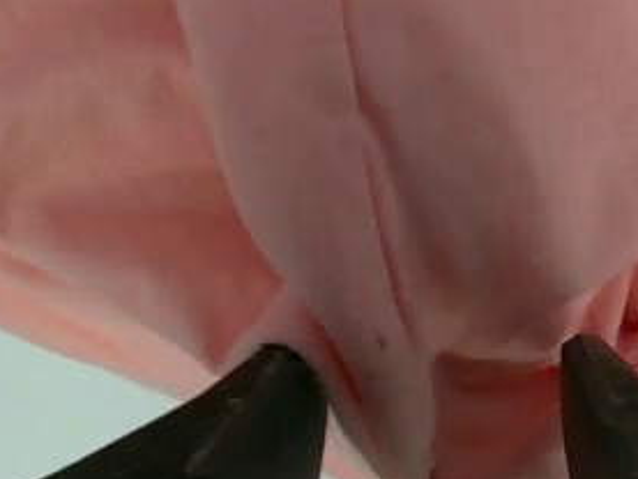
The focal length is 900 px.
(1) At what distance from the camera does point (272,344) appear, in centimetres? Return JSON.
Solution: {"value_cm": 13.8}
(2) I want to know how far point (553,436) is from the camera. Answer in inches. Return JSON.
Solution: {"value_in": 6.0}
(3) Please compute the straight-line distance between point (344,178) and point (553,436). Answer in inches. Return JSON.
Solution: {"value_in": 2.4}
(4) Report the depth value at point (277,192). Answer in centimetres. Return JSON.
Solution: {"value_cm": 13.2}
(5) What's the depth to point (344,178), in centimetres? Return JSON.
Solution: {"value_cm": 13.1}
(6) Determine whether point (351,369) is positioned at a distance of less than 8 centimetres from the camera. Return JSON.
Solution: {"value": false}
